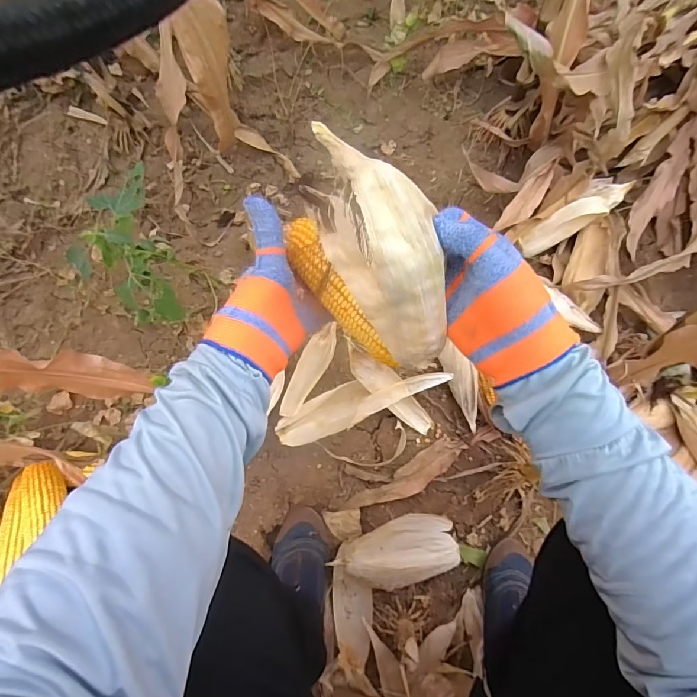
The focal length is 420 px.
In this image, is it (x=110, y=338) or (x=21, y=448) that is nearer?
(x=21, y=448)

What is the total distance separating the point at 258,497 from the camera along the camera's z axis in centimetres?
70.3

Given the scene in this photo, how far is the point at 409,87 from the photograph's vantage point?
3.198 feet

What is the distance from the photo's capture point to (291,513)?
0.695m

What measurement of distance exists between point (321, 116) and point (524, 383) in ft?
2.908

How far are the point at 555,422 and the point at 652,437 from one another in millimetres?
54

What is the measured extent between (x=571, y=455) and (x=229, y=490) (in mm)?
223

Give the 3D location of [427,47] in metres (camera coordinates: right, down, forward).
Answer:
(0.188, -0.717, 1.000)

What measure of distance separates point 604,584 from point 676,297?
2.442 feet

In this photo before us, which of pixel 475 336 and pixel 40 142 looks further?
pixel 40 142

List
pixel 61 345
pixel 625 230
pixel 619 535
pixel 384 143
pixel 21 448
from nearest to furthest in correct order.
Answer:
1. pixel 619 535
2. pixel 21 448
3. pixel 625 230
4. pixel 61 345
5. pixel 384 143

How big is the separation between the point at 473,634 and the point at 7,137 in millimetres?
1359

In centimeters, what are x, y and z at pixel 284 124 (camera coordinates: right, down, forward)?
(-14.6, -51.4, 96.6)

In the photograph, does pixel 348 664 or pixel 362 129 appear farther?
pixel 362 129

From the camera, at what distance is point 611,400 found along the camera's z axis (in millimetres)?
257

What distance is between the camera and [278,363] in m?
0.333

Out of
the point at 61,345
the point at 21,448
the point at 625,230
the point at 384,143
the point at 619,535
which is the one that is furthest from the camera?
the point at 384,143

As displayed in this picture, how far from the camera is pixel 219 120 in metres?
0.688

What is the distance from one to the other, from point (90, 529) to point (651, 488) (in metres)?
0.313

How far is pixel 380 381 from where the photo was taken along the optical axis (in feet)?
2.341

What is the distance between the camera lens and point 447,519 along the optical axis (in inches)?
27.51

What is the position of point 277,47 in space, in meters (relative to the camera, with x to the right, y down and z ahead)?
(-0.169, -0.711, 0.995)

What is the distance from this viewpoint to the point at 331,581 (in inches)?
25.93
